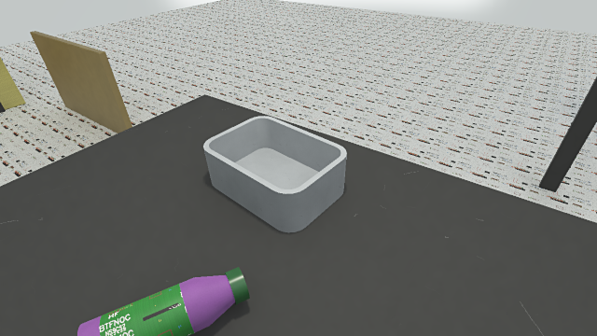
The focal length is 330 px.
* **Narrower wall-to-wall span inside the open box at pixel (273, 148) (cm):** 11 cm
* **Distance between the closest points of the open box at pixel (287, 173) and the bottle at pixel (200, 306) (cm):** 8 cm
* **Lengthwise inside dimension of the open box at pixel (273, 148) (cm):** 15 cm
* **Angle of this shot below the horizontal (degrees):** 36°
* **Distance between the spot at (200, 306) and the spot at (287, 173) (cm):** 23 cm
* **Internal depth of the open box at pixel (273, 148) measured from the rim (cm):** 5 cm
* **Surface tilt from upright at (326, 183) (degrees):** 0°
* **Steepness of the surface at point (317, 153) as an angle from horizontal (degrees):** 90°
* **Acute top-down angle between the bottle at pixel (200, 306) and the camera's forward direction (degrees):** 63°
